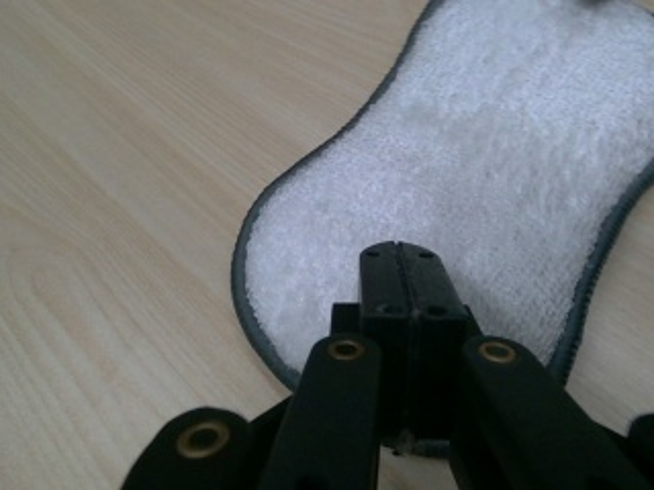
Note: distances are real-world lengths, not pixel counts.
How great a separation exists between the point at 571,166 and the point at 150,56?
0.174 meters

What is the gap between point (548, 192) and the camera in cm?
13.5

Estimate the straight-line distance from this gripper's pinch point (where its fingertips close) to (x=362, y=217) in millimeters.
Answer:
33

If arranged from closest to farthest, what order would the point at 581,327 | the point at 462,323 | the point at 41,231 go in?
1. the point at 462,323
2. the point at 581,327
3. the point at 41,231

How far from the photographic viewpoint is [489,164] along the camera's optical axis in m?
0.141

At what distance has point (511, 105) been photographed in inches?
5.92

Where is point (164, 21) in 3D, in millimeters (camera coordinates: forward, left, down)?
(203, 73, -101)

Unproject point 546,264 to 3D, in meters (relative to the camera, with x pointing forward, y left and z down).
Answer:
(0.125, -0.064, 0.006)

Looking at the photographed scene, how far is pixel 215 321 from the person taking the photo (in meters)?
0.140

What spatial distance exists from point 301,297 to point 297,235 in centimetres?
2.0

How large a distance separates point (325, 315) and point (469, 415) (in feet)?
0.186

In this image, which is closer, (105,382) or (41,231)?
(105,382)

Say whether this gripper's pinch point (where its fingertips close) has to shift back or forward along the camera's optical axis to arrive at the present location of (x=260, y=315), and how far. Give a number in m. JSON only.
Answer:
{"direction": "forward", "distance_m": 0.021}

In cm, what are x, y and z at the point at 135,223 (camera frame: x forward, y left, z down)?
(16.0, 6.7, -0.8)

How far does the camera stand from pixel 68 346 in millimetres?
145

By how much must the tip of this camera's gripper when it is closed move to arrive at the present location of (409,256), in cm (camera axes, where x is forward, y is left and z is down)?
(-1.5, -0.3, -0.4)

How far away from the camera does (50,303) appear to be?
15.3cm

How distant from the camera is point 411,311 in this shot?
0.253 feet

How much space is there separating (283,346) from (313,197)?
0.049 metres

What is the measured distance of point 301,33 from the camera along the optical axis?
0.186 m

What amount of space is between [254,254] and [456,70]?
0.326 feet

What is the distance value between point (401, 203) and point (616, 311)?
0.069 m

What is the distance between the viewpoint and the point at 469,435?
6.7cm

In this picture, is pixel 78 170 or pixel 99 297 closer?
pixel 99 297

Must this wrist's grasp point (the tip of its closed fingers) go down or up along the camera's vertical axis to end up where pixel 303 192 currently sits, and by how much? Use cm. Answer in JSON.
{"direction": "up", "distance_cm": 2.4}

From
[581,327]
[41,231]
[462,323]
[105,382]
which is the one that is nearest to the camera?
[462,323]

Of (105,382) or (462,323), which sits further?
(105,382)
